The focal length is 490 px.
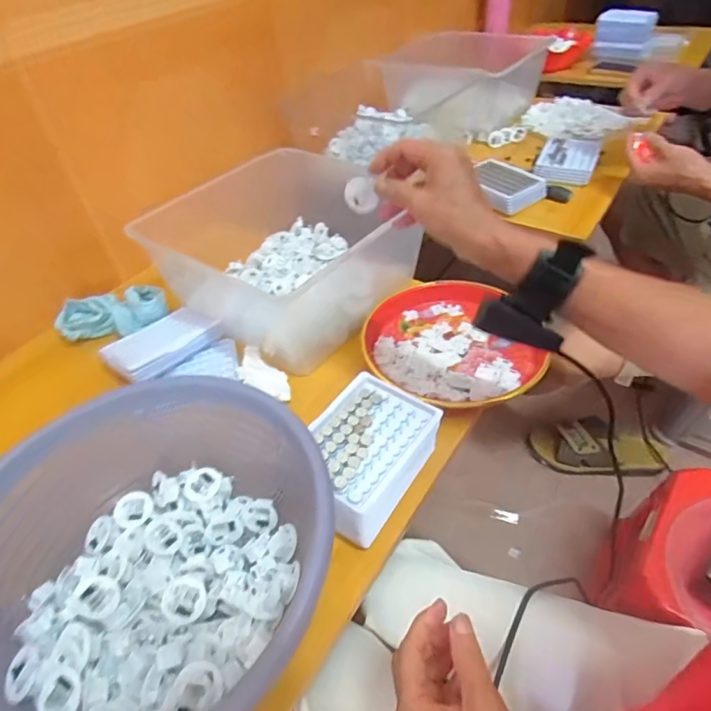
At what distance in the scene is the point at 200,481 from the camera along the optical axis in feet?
1.507

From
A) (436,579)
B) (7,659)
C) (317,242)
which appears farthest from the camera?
(317,242)

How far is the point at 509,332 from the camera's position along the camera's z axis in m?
0.405

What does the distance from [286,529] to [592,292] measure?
0.319m

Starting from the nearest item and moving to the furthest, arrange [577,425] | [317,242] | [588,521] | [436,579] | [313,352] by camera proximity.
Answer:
[436,579] < [313,352] < [317,242] < [588,521] < [577,425]

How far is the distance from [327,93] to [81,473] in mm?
949

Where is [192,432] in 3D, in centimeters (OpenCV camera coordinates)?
(-15.7, 7.4, 46.5)

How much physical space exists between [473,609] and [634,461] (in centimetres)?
73.4

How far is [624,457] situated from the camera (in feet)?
3.320

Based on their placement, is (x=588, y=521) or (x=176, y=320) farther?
(x=588, y=521)

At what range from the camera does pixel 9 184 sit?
2.040ft

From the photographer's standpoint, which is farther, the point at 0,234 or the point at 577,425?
the point at 577,425

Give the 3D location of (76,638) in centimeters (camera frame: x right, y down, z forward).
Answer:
(-19.5, 19.7, 33.9)

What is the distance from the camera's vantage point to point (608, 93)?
4.066ft

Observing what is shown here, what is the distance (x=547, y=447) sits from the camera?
104.1cm

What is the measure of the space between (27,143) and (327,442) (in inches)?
21.78

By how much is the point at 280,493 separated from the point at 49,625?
0.657 feet

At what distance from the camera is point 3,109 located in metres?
0.587

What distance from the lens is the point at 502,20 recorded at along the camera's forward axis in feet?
4.505

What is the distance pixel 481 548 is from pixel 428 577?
19.88 inches

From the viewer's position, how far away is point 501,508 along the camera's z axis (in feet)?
3.217

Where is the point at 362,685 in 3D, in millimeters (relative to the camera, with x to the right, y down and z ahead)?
(6, 291, 427)

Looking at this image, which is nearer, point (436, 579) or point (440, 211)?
point (440, 211)
